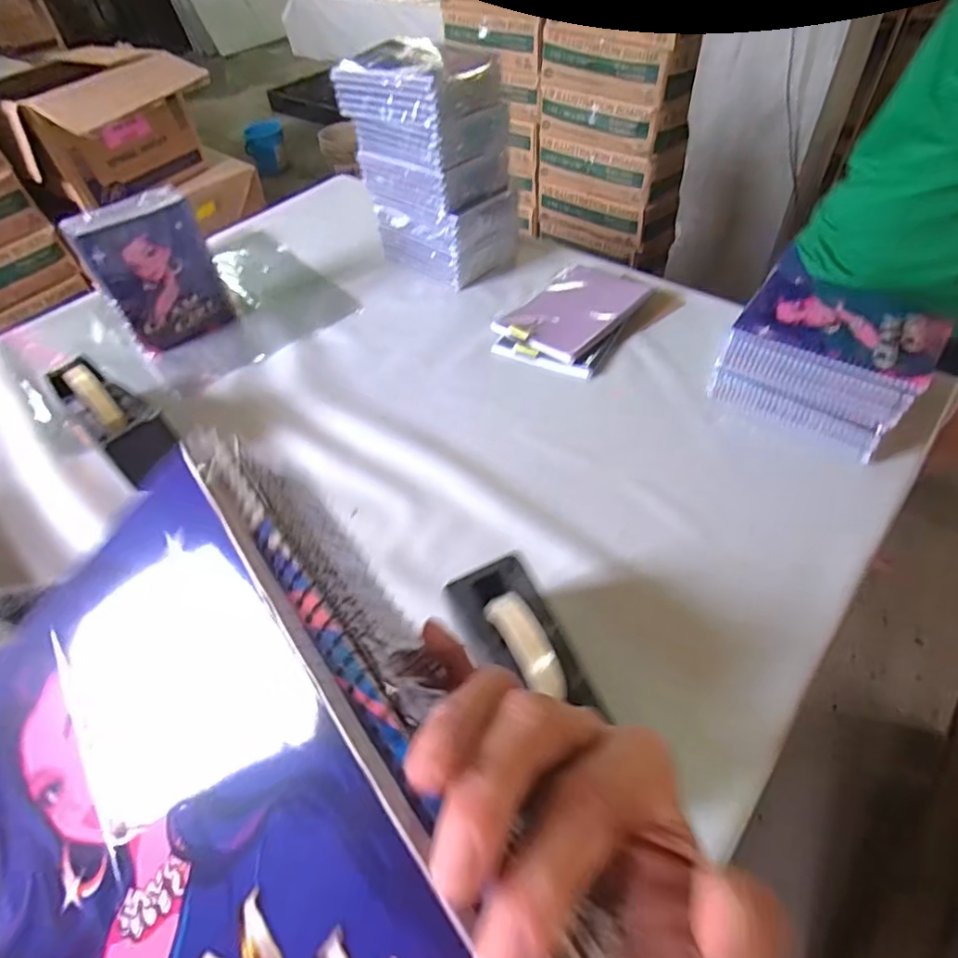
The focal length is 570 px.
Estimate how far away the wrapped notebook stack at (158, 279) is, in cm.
86.0
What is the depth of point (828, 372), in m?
0.608
